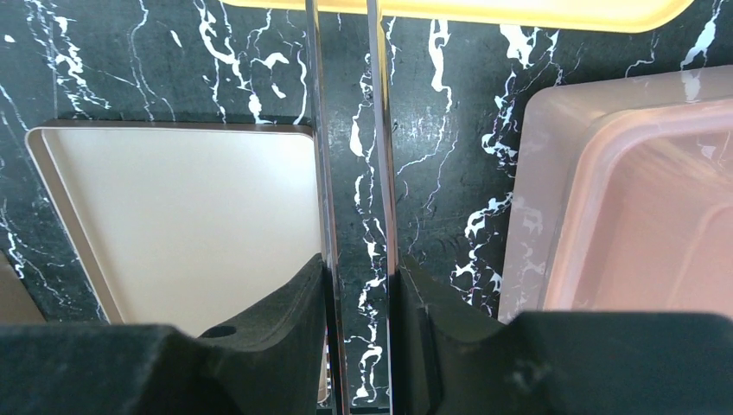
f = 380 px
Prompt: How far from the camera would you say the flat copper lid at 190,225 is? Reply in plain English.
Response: Estimated at 12 in.

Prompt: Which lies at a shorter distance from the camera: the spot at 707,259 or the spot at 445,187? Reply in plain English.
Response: That's the spot at 707,259.

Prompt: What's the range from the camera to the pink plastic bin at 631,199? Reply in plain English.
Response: About 7 in from the camera.

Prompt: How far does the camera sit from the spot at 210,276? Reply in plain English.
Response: Maybe 13 in.

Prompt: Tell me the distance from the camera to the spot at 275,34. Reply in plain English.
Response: Roughly 9 in.

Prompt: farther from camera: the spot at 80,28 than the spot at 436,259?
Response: no

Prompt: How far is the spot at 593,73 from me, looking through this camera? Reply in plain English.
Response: Somewhere near 10 in.

